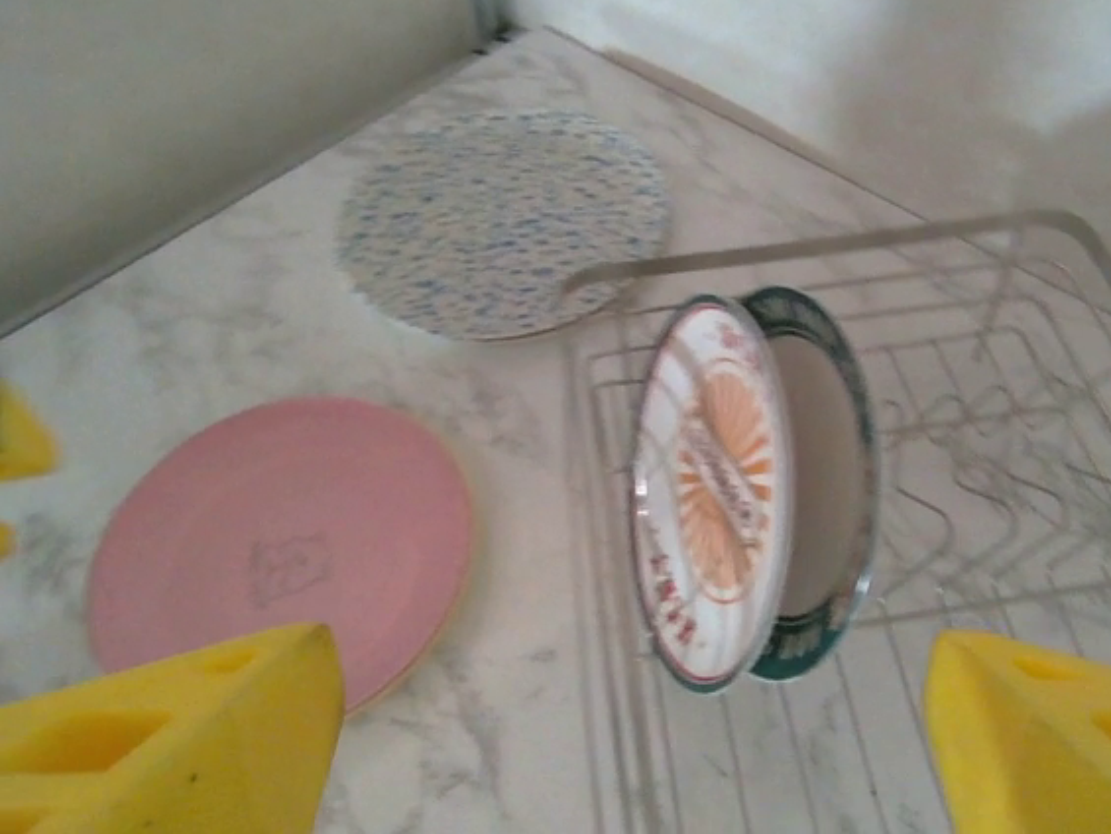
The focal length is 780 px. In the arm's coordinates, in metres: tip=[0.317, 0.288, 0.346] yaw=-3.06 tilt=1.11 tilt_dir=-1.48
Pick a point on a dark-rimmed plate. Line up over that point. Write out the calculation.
Dark-rimmed plate: pixel (842, 480)
Where the gripper would land: below the picture
Error right in the picture ≈ 0.075 m
Error up in the picture ≈ 0.119 m
Picture right, in the arm's axes = (cos(yaw), sin(yaw)) = (cos(-3.06), sin(-3.06)) = (-0.997, -0.082)
Picture up, in the arm's axes = (-sin(yaw), cos(yaw)) = (0.082, -0.997)
Move = error right * picture right + error up * picture up = 0.075 * (-0.997, -0.082) + 0.119 * (0.082, -0.997) = (-0.065, -0.125) m
New position = tip + move = (0.317, 0.288) + (-0.065, -0.125) = (0.252, 0.163) m
Length of the move = sqrt((-0.065)^2 + (-0.125)^2) = 0.141 m
Lined up to begin with (within 0.02 m)? 0.141 >= 0.02, so no
